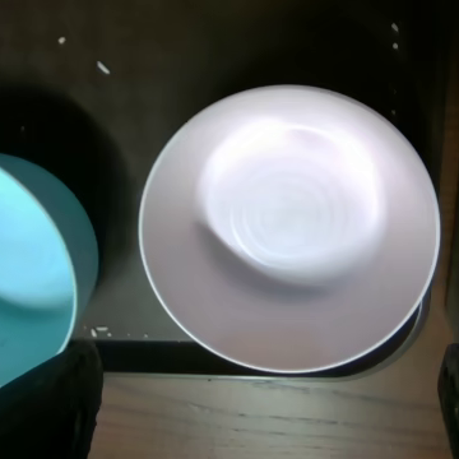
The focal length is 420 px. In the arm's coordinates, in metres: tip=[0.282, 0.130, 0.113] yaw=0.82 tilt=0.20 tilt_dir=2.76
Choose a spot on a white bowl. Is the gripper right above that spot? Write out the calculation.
White bowl: pixel (290, 212)
Going straight down, the gripper lands at: (283, 239)
Gap right in the image ≈ 0.003 m
Gap up in the image ≈ 0.015 m
Image right, in the arm's axes = (cos(yaw), sin(yaw)) = (cos(0.82), sin(0.82)) = (0.682, 0.731)
Image up, in the arm's axes = (-sin(yaw), cos(yaw)) = (-0.731, 0.682)
Move = gap right * image right + gap up * image up = 0.003 * (0.682, 0.731) + 0.015 * (-0.731, 0.682) = (-0.009, 0.012) m
New position = tip + move = (0.282, 0.130) + (-0.009, 0.012) = (0.273, 0.142) m
Distance to move = sqrt((-0.009)^2 + 0.012^2) = 0.015 m
Lined up (within 0.02 m)? 0.015 < 0.02, so yes
